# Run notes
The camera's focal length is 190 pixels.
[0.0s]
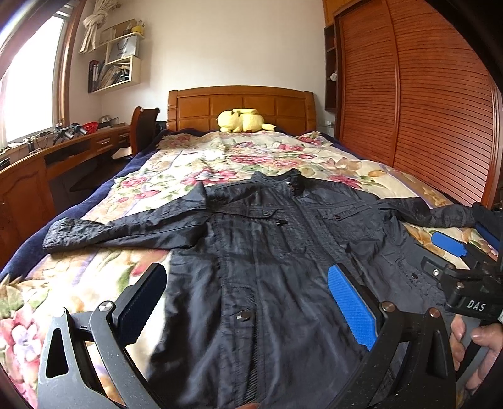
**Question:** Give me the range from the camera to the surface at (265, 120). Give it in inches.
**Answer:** In this image, the depth of the surface at (265, 120) is roughly 64 inches.

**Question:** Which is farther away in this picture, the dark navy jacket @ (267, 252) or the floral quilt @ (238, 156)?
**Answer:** From the camera's viewpoint, the farther of the dark navy jacket @ (267, 252) and the floral quilt @ (238, 156) is the floral quilt.

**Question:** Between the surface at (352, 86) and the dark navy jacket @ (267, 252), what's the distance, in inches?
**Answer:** distance from the surface at (352, 86) to the dark navy jacket @ (267, 252) is roughly 61 inches

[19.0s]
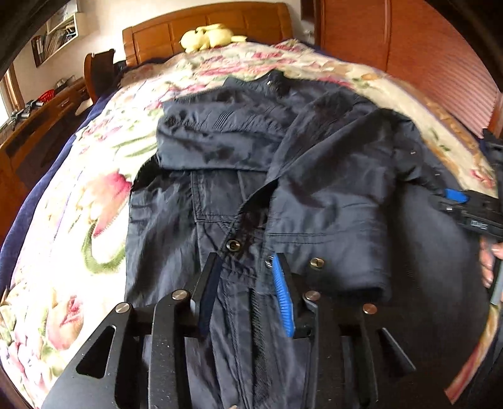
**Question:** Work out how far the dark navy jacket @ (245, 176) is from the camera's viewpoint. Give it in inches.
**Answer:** The range from the camera to the dark navy jacket @ (245, 176) is 8 inches.

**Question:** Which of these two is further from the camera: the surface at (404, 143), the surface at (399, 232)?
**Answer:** In this photo, of the surface at (404, 143) and the surface at (399, 232), the more distant one is the surface at (404, 143).

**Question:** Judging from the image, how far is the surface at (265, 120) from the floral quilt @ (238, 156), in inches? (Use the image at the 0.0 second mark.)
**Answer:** The estimated distance from the floral quilt @ (238, 156) to the surface at (265, 120) is 35 inches.

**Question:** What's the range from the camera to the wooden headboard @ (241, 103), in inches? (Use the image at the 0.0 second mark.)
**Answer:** The depth of the wooden headboard @ (241, 103) is 62 inches.

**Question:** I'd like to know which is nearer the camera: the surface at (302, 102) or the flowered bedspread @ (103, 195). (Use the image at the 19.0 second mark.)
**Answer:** Weighing the surface at (302, 102) against the flowered bedspread @ (103, 195) for camera distance, the nearer is the flowered bedspread @ (103, 195).

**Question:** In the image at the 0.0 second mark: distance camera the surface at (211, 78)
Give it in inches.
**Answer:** The surface at (211, 78) appears at a camera distance of 59 inches.

